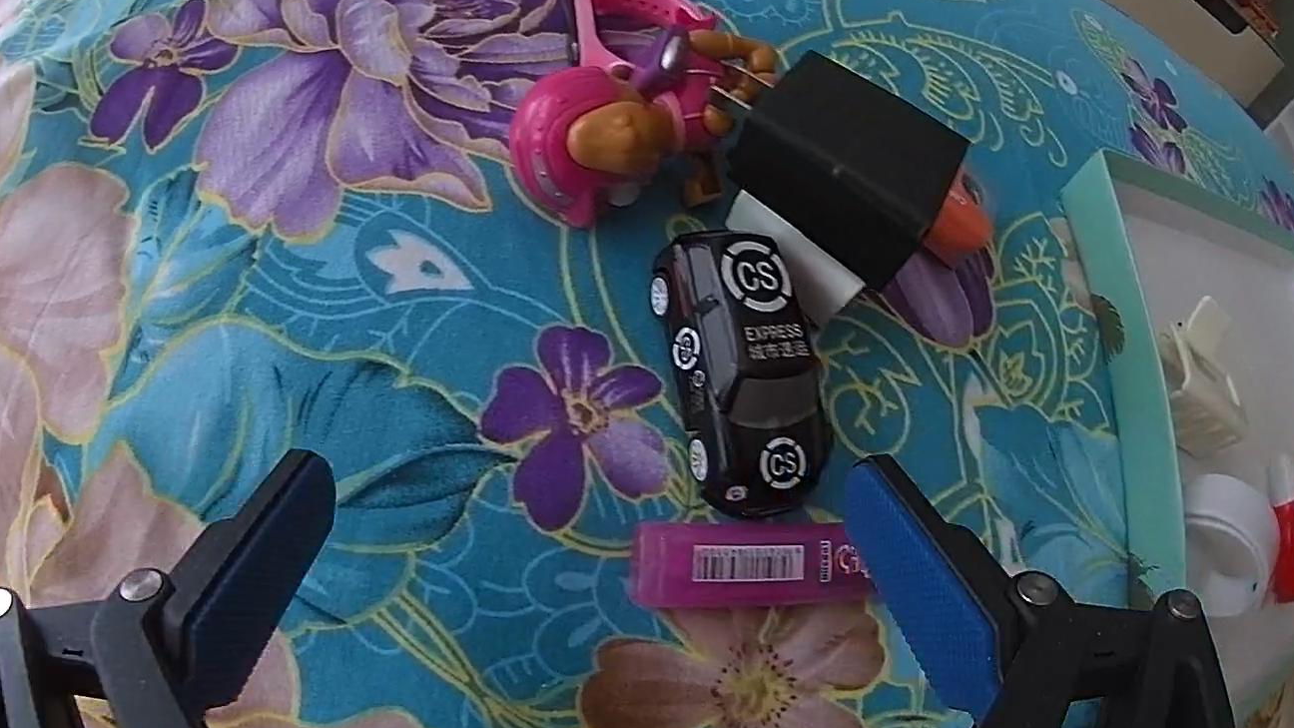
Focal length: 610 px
**I need to know whether the black toy car at (742, 354) is too wide for fingers that open to 2 centimeters. Is it? Write 1 for yes and 0 for no.**
1

**Given the location of the purple lighter at (686, 565), what camera-frame translation (left/right, up/down, forward/back) would bring the black toy car at (742, 354) to it? Give it in cm.**
Left 1.2 centimeters, down 4.5 centimeters and back 0.8 centimeters.

